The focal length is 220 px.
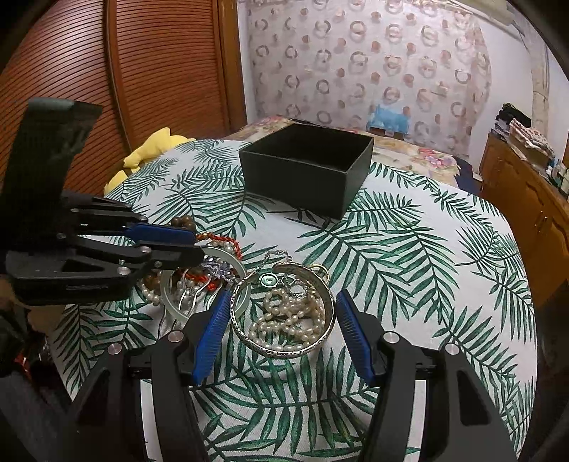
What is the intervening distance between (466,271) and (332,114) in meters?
2.09

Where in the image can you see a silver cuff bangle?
[285,347]

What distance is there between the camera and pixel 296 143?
31.5 centimetres

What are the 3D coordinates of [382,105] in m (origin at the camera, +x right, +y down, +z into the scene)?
(0.893, -1.208, 1.557)

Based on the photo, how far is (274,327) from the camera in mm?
144

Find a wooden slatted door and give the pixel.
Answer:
(107,71)

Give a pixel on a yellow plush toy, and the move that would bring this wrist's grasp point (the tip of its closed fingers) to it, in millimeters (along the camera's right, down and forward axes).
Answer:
(149, 153), offset (-466, -338, 489)

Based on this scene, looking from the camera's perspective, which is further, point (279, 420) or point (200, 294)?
point (200, 294)

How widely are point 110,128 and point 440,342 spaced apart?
116.7cm

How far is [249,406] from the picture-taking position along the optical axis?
4.26 inches

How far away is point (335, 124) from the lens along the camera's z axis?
6.188ft

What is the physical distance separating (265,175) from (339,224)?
0.10m

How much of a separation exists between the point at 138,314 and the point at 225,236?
11.6cm

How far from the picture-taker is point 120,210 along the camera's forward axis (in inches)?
5.69

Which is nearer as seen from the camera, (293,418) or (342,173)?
(293,418)

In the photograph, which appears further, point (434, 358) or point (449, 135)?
point (449, 135)

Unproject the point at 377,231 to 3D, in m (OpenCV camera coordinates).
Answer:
(0.095, -0.008, 0.209)

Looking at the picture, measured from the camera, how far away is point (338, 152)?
11.45 inches

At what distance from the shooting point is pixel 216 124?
1213 mm

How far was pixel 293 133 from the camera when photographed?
305mm
